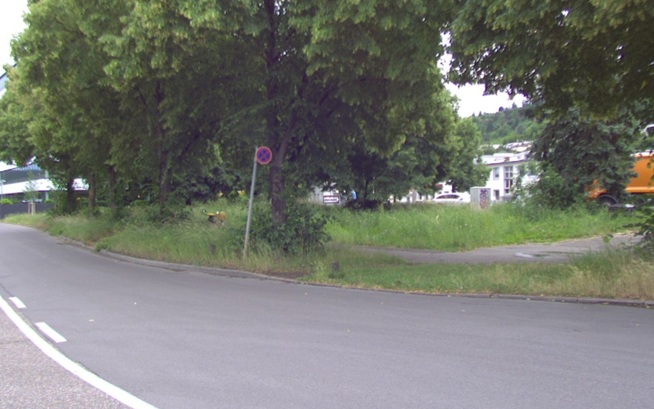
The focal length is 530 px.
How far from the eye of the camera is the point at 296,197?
14.7 meters

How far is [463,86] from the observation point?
45.8 ft

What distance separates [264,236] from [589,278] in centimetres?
792

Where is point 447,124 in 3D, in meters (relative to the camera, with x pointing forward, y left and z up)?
(16.34, -3.64, 2.35)

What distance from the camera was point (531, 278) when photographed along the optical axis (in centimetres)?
999

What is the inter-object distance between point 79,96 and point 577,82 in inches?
662

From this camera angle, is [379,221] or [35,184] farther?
[35,184]

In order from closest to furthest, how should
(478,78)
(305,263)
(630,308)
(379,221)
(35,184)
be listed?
1. (630,308)
2. (305,263)
3. (478,78)
4. (379,221)
5. (35,184)

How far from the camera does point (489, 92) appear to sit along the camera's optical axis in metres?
13.9

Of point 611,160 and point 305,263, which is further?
point 611,160

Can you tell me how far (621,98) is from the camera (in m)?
11.7

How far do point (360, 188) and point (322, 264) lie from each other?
16.0m

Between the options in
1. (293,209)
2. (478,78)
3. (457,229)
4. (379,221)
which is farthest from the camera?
(379,221)

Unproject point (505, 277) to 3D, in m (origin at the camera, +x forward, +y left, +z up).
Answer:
(10.33, -3.36, -1.34)

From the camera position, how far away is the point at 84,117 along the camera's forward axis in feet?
69.4

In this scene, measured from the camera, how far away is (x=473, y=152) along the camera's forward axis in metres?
69.8

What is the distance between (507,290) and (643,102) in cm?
436

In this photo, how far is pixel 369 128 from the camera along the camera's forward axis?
16.3m

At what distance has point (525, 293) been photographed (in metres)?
9.21

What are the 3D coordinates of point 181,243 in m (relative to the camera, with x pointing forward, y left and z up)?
(15.84, 4.43, -1.15)

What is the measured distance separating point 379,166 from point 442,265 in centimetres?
1550

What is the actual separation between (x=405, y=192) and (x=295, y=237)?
1365 centimetres
